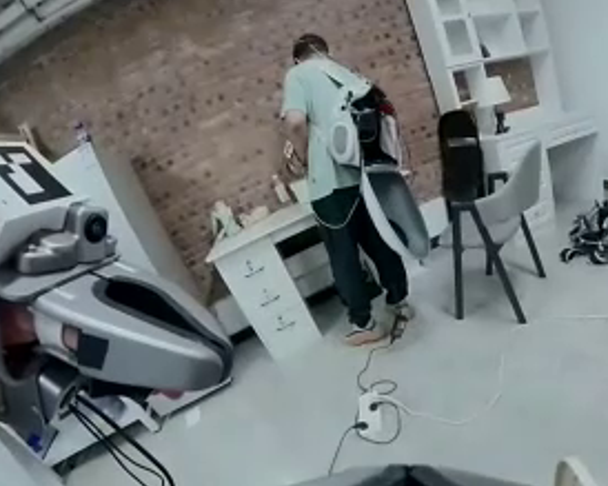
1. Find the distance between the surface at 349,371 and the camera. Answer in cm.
160.3 centimeters, roughly.
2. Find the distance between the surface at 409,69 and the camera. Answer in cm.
230.1 centimeters, roughly.
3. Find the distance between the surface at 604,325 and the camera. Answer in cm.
103.0 centimeters, roughly.
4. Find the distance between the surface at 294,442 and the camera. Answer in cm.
133.3 centimeters, roughly.
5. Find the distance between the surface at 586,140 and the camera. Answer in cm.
195.5 centimeters, roughly.
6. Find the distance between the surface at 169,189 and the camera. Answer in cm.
231.2 centimeters, roughly.
